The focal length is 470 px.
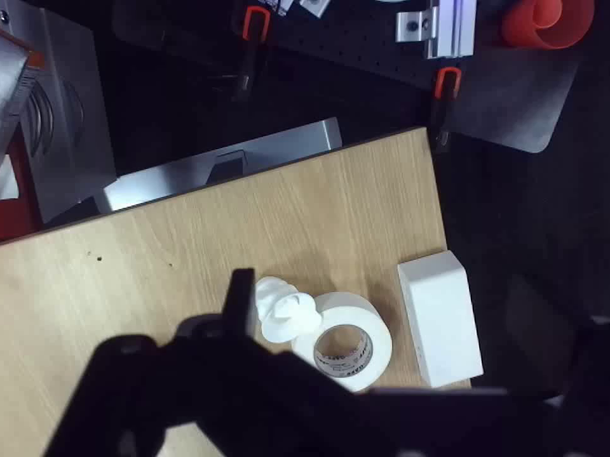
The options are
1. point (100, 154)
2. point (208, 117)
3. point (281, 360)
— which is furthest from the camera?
point (208, 117)

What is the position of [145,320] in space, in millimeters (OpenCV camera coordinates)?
(-223, 130, 650)

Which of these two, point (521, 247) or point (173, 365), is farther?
point (521, 247)

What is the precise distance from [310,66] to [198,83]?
763 mm

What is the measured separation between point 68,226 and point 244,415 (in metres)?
0.589

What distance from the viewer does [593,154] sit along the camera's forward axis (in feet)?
4.676

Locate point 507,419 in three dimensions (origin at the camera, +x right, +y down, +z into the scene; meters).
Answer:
(0.038, 0.036, 0.089)

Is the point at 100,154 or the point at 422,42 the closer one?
the point at 422,42

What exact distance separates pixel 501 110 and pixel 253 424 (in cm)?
61.7

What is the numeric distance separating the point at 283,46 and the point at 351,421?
1.818 feet

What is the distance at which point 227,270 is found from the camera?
642 millimetres

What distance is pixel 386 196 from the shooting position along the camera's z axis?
2.051ft

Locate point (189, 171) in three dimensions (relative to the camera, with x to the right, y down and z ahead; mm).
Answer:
(-327, -163, 1319)

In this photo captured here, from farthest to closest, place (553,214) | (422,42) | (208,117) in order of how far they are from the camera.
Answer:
1. (553,214)
2. (208,117)
3. (422,42)

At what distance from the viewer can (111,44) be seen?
1.200 m

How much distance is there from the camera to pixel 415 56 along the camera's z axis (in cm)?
58.7

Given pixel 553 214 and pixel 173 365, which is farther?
pixel 553 214

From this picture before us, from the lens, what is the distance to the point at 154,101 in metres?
1.256

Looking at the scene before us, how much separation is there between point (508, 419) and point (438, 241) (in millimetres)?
576

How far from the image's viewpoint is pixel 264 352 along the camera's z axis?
107mm

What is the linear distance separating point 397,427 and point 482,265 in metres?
1.516

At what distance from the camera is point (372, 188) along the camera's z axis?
622 millimetres

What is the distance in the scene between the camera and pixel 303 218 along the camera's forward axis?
0.629 metres
